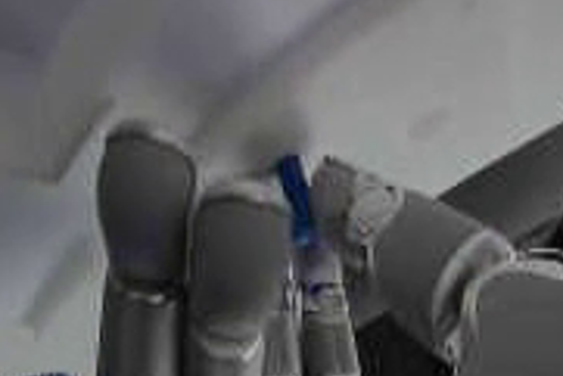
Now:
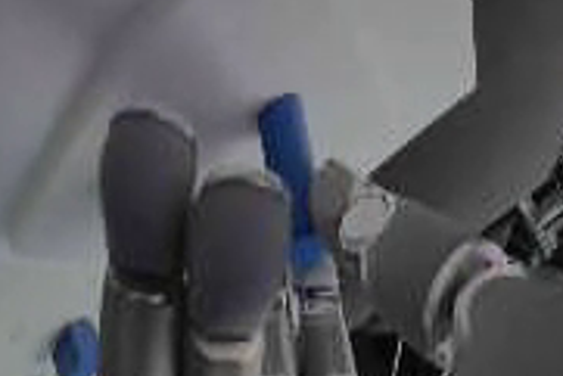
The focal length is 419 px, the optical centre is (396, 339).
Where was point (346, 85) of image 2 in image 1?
[487, 98]
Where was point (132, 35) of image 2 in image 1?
[328, 33]
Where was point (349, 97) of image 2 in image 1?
[485, 109]
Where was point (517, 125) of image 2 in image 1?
out of view
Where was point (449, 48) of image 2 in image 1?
out of view
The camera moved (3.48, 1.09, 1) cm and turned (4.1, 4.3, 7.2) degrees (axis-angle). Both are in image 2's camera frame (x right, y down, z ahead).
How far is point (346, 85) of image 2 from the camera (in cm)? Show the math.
Match in image 1: (487, 98)
Lens distortion: too large to triangulate
Depth: about 15.2 cm
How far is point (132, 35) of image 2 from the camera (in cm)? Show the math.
Match in image 1: (328, 33)
Lens distortion: too large to triangulate
Depth: about 7.9 cm
